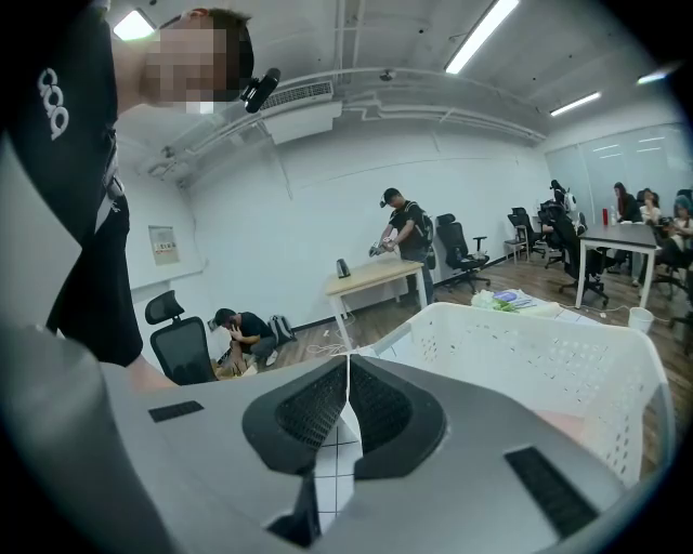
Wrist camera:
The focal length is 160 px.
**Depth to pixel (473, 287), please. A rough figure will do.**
201 cm

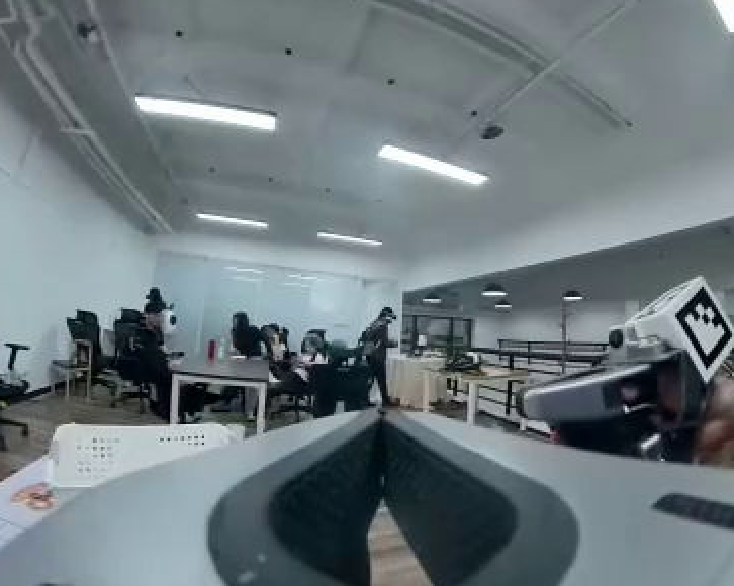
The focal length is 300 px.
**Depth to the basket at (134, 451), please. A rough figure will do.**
52 cm

